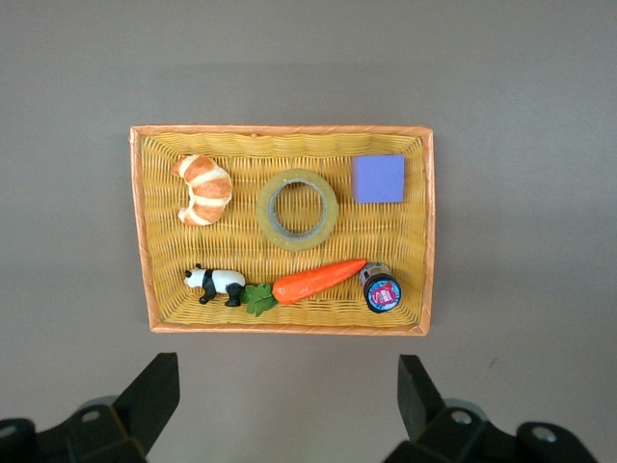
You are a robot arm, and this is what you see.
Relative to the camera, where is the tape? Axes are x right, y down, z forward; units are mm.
(-26, 8, 512)
